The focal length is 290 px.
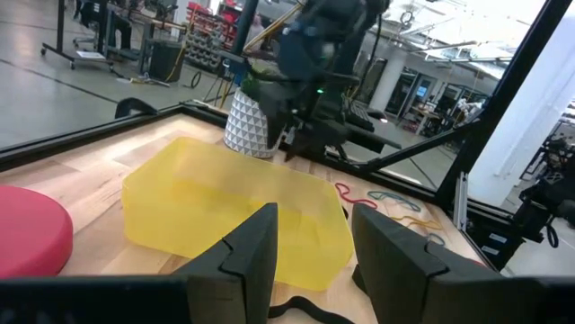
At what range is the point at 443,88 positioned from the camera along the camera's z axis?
3363 mm

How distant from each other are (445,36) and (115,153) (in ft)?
12.76

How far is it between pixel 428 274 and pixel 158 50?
3738 mm

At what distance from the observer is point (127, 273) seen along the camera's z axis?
0.748ft

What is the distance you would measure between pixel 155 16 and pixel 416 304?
3.98m

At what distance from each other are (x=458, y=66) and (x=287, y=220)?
368.0 cm

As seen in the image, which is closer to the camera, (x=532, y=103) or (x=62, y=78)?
(x=62, y=78)

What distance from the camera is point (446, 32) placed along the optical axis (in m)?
3.33

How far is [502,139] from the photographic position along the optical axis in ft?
9.63

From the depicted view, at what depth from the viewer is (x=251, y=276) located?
63 millimetres

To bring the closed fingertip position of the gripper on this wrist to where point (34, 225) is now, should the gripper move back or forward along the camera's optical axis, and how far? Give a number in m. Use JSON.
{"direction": "forward", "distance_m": 0.101}

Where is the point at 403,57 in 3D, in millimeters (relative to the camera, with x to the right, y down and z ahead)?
(1337, -1264, 3397)

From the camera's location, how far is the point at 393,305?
0.239 ft

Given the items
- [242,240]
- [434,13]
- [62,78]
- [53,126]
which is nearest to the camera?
[242,240]

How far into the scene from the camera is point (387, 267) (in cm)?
7.6

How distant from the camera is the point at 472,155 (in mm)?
626

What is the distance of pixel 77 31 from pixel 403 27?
3.93 metres

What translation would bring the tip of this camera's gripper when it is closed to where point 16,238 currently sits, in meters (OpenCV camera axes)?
(-0.197, 0.031, 0.088)

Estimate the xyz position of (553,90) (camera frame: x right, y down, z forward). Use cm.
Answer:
(242.1, -68.3, 264.0)

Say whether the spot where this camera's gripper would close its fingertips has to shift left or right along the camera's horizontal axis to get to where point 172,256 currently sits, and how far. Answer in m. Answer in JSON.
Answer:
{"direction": "left", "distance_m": 0.113}

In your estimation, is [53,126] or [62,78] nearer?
[53,126]

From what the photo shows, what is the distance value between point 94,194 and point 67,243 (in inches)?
3.02

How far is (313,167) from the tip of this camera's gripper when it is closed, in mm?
474

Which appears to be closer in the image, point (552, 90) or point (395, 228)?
point (395, 228)

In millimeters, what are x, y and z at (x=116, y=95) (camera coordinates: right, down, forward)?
(-1516, -603, 2520)

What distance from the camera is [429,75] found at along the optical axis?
3372mm

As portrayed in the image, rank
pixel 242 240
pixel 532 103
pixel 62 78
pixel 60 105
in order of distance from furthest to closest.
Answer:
pixel 532 103 → pixel 62 78 → pixel 60 105 → pixel 242 240
